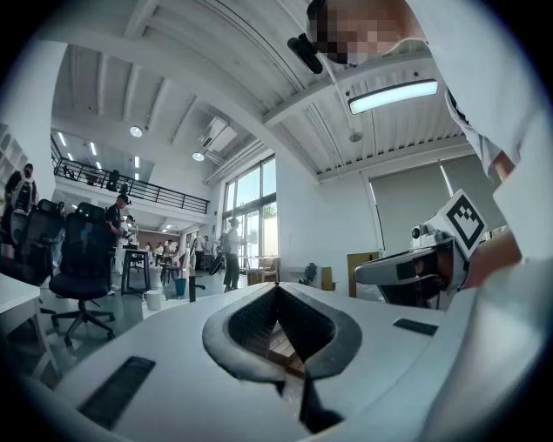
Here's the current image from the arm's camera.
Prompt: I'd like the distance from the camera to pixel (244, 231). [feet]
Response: 17.6

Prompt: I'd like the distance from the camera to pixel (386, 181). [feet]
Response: 8.0

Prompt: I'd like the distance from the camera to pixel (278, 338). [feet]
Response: 3.8

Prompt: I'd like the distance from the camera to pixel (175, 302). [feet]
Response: 2.2

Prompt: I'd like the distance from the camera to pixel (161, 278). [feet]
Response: 9.5

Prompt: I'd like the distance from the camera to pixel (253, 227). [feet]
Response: 16.7

